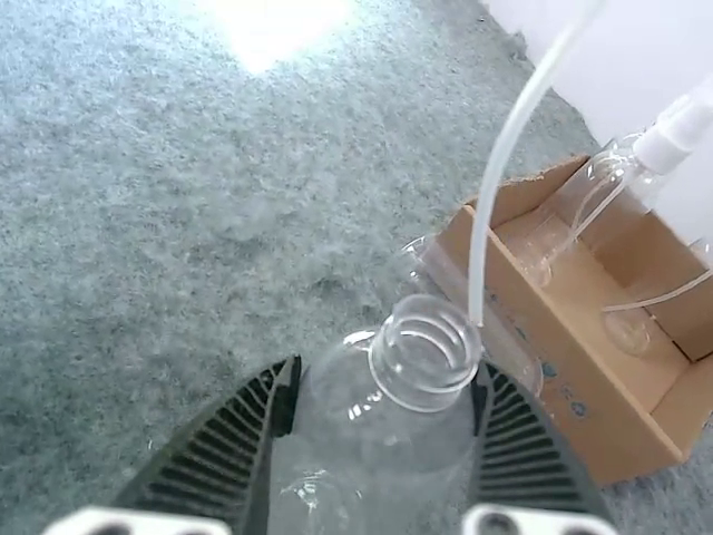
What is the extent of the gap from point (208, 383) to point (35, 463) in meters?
0.065

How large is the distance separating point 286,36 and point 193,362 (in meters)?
0.276

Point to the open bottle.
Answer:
(423, 349)

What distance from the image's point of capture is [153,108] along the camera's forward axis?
0.949 feet

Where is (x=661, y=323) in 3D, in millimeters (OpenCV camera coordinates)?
(209, 39, 359)

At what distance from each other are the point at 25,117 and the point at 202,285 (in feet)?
0.416

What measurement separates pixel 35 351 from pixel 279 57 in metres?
0.260

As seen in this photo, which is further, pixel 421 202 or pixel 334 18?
pixel 334 18

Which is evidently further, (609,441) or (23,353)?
(609,441)

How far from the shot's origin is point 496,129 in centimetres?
43.2

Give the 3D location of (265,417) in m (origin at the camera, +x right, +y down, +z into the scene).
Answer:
(-0.020, 0.030, 0.102)

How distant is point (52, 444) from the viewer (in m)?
0.182

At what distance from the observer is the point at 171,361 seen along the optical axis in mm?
214

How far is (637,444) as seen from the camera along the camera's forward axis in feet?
0.763

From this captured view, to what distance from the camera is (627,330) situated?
343 millimetres

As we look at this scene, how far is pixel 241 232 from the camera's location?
26.5 centimetres

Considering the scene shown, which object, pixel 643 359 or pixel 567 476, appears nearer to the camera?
pixel 567 476

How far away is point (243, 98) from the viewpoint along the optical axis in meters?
0.325
